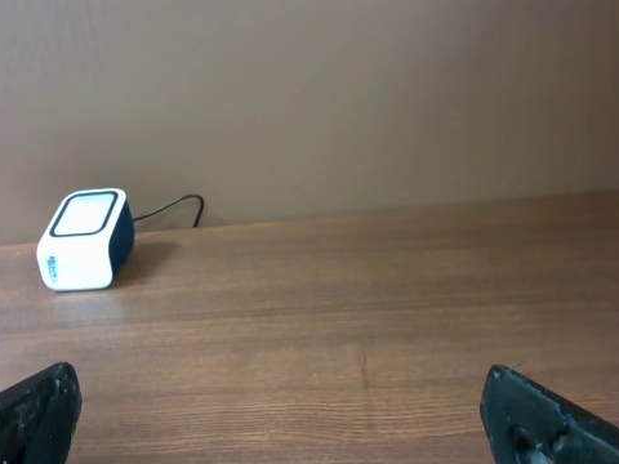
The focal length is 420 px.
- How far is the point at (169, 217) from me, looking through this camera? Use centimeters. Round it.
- 63 cm
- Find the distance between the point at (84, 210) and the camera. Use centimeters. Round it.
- 51 cm
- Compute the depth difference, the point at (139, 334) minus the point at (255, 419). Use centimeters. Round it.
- 10 cm
